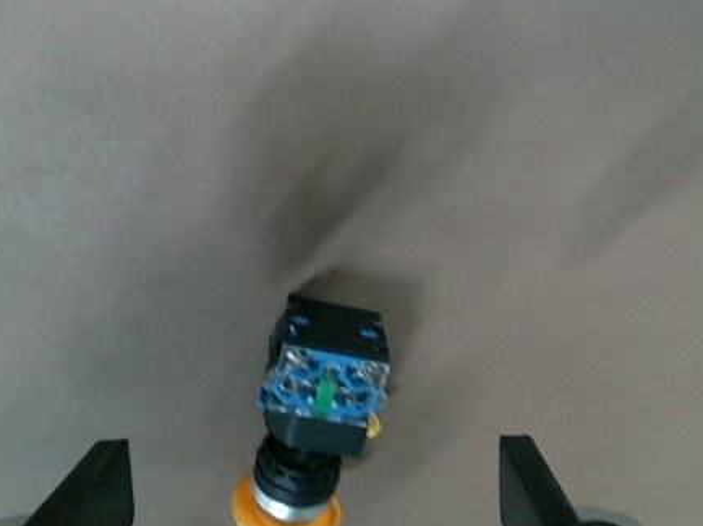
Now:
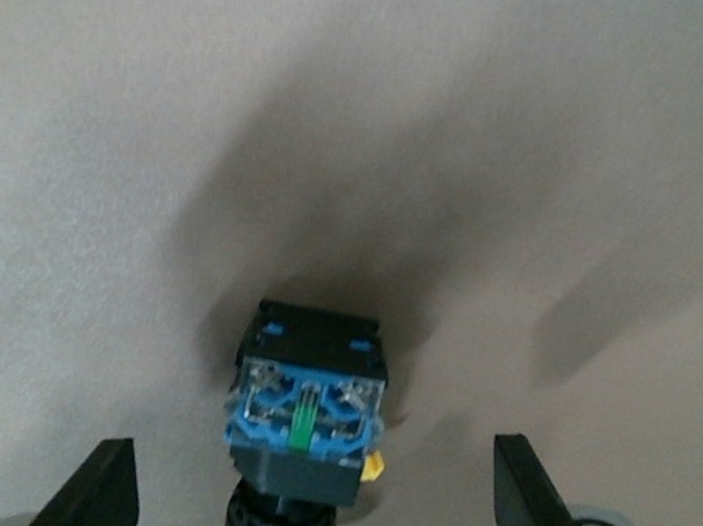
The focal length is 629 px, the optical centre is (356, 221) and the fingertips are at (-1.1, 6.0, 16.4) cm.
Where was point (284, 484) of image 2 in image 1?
[307, 440]
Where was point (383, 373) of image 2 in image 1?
[386, 357]
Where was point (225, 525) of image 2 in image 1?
[254, 468]
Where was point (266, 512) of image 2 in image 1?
[290, 460]
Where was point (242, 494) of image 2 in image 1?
[270, 446]
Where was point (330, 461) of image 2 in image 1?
[344, 422]
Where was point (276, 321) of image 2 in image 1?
[302, 314]
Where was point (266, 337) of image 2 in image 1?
[297, 327]
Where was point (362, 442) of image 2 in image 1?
[369, 408]
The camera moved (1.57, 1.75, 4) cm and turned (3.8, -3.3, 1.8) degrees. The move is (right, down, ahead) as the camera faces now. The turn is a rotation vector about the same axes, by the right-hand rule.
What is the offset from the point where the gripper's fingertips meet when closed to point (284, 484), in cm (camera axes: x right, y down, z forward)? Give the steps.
Same point in image 1: (307, 440)
Lens distortion: small
With the camera's turn undone = (307, 440) rotated by (-3.8, 3.3, -1.8) degrees = (350, 488)
Disparity in x = 350 - 284 = 66 px
Pixels from centre = 350 - 356 = -6 px
Depth = (focal length * move right - pixels from centre * move ahead) / disparity = (629 * 1.57 - (-6) * 4) / 66 = (987.53 - (-24)) / 66 = 1011.53 / 66 = 15.3 cm
Right of the camera = (x - centre x) * depth / focal length = (284 - 356) * 15.3 / 629 = -1.8 cm
Down from the camera = (y - centre y) * depth / focal length = (484 - 221) * 15.3 / 629 = 6.4 cm
Offset = (right, down, depth) - fingertips = (-1.8, 6.4, 15.3) - (-1.1, 6.0, 16.4) = (-0.7, 0.4, -1.1) cm
Between the fingers? yes
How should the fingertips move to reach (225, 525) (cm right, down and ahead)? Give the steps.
Same point in image 1: (254, 468)
Lens distortion: small
With the camera's turn undone = (254, 468) rotated by (-3.8, 3.3, -1.8) degrees = (297, 518)
Disparity in x = 297 - 225 = 72 px
Pixels from centre = 297 - 356 = -59 px
Depth = (focal length * move right - pixels from centre * move ahead) / disparity = (629 * 1.57 - (-59) * 4) / 72 = (987.53 - (-236)) / 72 = 1223.53 / 72 = 17.0 cm
Right of the camera = (x - centre x) * depth / focal length = (225 - 356) * 17.0 / 629 = -3.5 cm
Down from the camera = (y - centre y) * depth / focal length = (525 - 221) * 17.0 / 629 = 8.2 cm
Offset = (right, down, depth) - fingertips = (-3.5, 8.2, 17.0) - (-1.1, 6.0, 16.4) = (-2.4, 2.2, 0.6) cm
Between the fingers? no
